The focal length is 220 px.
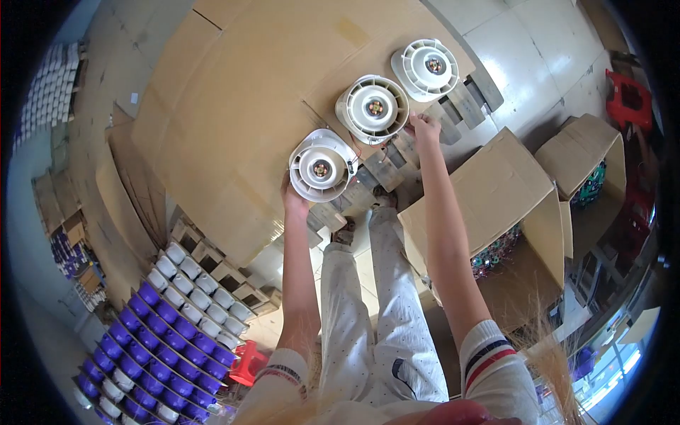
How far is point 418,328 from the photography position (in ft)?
1.441

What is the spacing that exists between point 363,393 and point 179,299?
115.1 centimetres

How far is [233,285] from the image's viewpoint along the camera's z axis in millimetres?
1302

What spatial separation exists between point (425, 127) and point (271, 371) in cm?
48.0

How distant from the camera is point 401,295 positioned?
50.7cm

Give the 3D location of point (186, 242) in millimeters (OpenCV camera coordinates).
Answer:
(-1019, 209, 1179)

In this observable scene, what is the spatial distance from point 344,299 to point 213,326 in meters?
0.960

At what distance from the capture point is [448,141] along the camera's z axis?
0.632 m

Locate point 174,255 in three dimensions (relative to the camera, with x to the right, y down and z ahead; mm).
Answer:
(-984, 268, 1010)

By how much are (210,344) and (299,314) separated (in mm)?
1027

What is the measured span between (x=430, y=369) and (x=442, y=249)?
1.037 ft

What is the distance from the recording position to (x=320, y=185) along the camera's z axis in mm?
455

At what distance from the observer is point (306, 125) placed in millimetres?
454

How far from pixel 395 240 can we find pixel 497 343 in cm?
60.4

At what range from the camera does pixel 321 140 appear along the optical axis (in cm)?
40.9

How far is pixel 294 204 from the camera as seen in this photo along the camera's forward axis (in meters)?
0.456

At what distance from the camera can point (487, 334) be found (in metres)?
0.165

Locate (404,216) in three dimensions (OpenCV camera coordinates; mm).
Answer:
(179, 15, 577)
